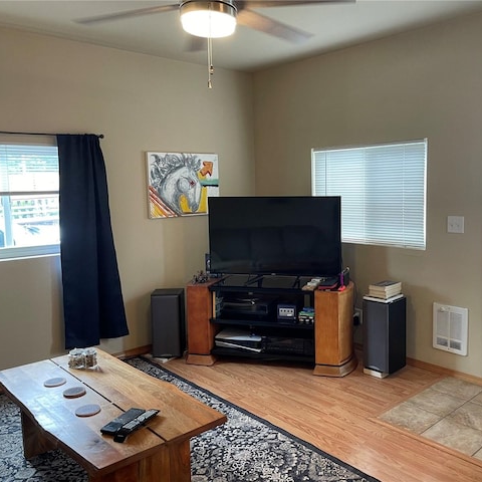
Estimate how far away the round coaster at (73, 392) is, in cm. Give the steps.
Edges: (62, 394), (86, 390)
Actual size across the view ~ 11.7 cm
Size in the image = sqrt((86 - 62)**2 + (394 - 390)**2) = 24 px
Focal length ~ 480 px
Depth = focal length * actual size / size in the image = 480 * 11.7 / 24 = 234.0 cm
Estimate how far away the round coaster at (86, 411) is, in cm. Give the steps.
Edges: (75, 413), (100, 407)
Actual size across the view ~ 12.1 cm
Size in the image = sqrt((100 - 75)**2 + (413 - 407)**2) = 26 px
Depth = focal length * actual size / size in the image = 480 * 12.1 / 26 = 223.4 cm
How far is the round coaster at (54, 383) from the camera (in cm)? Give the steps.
Edges: (43, 384), (66, 380)
Actual size across the view ~ 12.1 cm
Size in the image = sqrt((66 - 43)**2 + (384 - 380)**2) = 23 px
Depth = focal length * actual size / size in the image = 480 * 12.1 / 23 = 252.5 cm
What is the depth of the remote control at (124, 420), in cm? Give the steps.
Edges: (103, 434), (140, 408)
Actual size across the view ~ 19.4 cm
Size in the image = sqrt((140 - 103)**2 + (434 - 408)**2) = 45 px
Depth = focal length * actual size / size in the image = 480 * 19.4 / 45 = 206.9 cm
